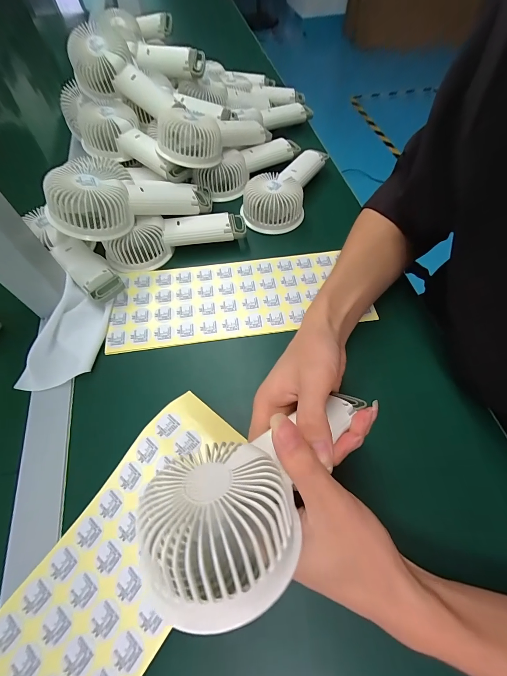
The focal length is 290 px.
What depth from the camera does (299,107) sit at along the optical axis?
528mm

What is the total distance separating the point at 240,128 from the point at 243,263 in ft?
0.711

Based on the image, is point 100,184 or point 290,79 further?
point 290,79

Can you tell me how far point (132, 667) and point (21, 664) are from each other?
7.9cm

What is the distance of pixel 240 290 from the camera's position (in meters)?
0.353

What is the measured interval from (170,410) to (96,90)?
0.477m

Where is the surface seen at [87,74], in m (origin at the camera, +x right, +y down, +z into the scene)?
(-0.228, -0.359, 0.405)

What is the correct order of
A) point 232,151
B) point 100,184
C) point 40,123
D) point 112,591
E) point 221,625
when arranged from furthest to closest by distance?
point 40,123 → point 232,151 → point 100,184 → point 112,591 → point 221,625

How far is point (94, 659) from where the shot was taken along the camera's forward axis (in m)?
0.183

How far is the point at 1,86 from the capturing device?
3.377 ft

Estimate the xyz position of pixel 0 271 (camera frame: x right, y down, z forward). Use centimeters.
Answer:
(-24.1, -6.2, 27.1)

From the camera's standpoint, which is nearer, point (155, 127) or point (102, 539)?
point (102, 539)

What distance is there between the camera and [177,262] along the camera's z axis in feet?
1.282

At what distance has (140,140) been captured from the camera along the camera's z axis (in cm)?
40.8

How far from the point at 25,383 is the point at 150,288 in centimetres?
16.6

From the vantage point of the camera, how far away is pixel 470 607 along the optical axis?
0.164 metres

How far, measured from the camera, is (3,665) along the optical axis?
7.24 inches

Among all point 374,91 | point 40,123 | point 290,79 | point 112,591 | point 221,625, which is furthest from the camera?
point 290,79

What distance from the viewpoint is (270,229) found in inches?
15.79

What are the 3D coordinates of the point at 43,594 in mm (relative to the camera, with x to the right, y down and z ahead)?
(-157, 193, 203)

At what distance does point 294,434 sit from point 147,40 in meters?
0.893

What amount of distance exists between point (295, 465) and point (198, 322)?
0.684 ft

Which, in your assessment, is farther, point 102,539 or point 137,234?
point 137,234
